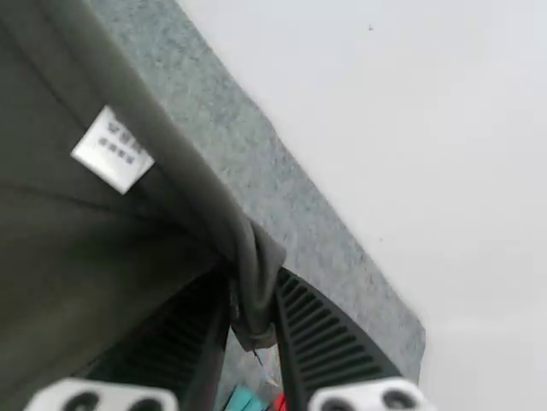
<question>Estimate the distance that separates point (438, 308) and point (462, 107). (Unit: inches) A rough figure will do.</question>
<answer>11 inches.</answer>
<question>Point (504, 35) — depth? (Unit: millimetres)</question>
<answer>268 millimetres.</answer>
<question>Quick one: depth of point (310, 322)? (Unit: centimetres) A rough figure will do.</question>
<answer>10 centimetres.</answer>
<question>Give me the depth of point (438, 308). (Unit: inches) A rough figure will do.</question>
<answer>20 inches.</answer>
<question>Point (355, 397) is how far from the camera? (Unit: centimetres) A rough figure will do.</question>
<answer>7 centimetres.</answer>
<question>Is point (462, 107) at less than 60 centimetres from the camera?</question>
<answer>Yes.</answer>
